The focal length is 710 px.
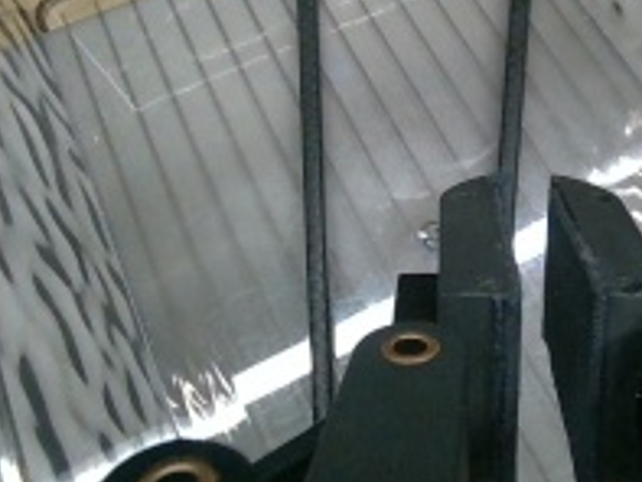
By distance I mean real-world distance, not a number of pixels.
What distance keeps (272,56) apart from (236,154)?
3.3 centimetres

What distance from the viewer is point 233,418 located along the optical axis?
181mm

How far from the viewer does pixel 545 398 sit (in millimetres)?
167

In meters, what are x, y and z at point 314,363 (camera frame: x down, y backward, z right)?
(0.030, -0.180, -0.001)

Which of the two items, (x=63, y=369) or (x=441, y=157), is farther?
(x=441, y=157)

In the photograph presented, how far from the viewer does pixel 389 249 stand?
0.612ft

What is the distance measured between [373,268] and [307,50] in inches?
2.78

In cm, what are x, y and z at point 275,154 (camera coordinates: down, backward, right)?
(-2.4, -20.4, -1.2)

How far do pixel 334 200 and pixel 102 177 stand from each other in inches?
2.60

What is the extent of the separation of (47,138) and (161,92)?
1.49 inches

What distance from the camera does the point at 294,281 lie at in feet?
0.62

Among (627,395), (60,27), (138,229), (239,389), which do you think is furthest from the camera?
(60,27)

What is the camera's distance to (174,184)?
207mm

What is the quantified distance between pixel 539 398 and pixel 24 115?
139 mm

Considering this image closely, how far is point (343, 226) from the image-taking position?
192 mm

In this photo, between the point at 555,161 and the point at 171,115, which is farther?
the point at 171,115

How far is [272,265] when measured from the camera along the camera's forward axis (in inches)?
7.57

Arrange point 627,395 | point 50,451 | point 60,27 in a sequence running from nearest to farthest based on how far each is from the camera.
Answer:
1. point 627,395
2. point 50,451
3. point 60,27

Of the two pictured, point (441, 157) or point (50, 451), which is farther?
point (441, 157)

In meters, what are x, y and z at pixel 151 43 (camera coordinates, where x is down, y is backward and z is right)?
(-0.060, -0.226, -0.050)

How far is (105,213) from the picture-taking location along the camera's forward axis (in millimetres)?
208

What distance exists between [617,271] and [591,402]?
0.01 meters

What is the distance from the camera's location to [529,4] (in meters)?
0.20
